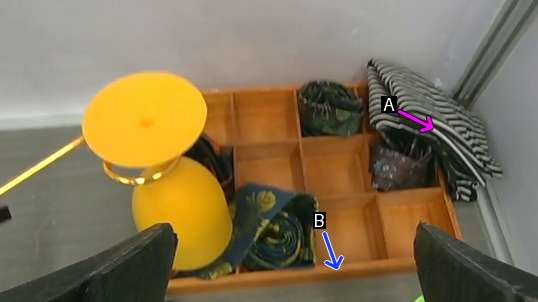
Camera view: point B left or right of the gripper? right
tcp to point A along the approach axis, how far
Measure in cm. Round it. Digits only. 28
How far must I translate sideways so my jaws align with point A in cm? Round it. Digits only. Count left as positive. -16
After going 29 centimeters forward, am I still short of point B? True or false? false
